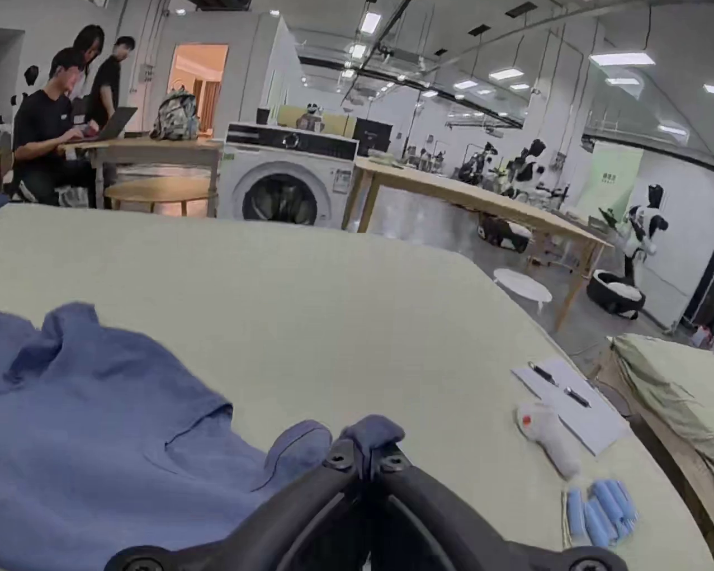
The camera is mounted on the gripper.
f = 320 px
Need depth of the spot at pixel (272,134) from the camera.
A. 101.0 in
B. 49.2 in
B. 49.2 in
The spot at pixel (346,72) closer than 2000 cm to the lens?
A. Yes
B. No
A. Yes
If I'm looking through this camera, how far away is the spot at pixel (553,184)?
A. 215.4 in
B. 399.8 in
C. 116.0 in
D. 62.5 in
A. 215.4 in
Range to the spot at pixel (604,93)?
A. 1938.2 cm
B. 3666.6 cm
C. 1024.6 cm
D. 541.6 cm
D. 541.6 cm
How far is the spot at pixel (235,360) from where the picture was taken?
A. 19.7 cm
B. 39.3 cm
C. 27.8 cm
B. 39.3 cm
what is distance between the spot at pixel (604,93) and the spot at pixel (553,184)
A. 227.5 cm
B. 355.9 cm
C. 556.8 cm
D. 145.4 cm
B. 355.9 cm
